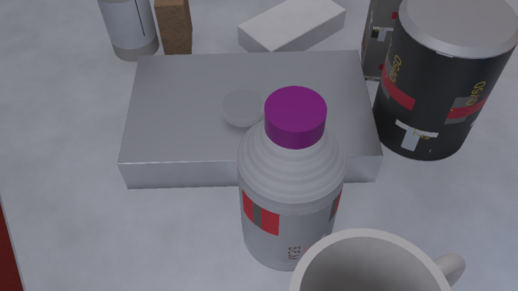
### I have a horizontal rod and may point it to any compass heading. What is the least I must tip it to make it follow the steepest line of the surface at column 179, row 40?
90°

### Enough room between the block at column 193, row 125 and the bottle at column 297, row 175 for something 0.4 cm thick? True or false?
true

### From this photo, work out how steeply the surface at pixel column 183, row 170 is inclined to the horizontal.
90°

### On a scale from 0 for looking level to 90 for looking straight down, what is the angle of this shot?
52°

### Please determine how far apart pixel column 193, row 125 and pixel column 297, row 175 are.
12.9 cm

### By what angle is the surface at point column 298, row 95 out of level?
0°

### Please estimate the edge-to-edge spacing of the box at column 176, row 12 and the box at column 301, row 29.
4.4 cm

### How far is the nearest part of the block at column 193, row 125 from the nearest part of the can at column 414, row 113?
0.5 cm

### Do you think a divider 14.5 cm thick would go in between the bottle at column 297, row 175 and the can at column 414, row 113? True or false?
false

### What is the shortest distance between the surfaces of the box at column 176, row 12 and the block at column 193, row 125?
3.5 cm

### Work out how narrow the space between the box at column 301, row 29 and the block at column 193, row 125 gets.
1.1 cm

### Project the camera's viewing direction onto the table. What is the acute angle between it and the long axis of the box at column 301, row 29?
51°

